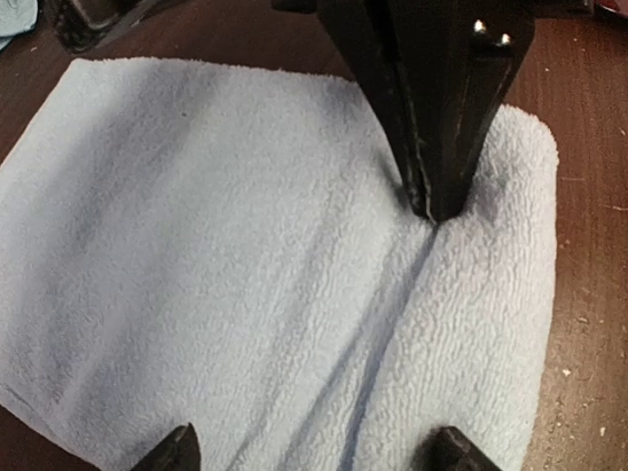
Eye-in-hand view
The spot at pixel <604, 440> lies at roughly 10.0 centimeters from the camera.
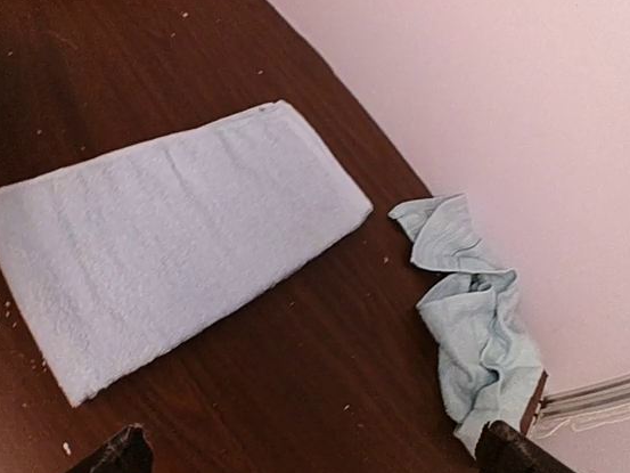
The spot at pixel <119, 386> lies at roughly 23.7 centimeters from the camera.
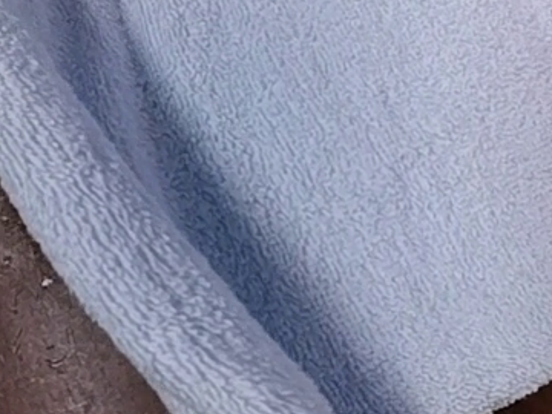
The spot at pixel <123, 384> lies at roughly 12.9 centimeters from the camera.
